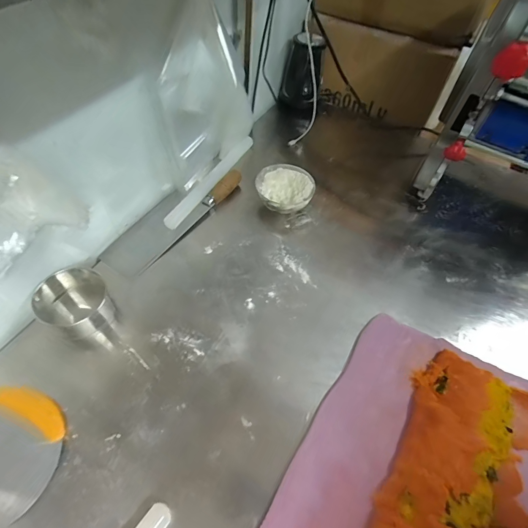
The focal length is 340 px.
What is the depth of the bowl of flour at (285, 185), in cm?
68.6
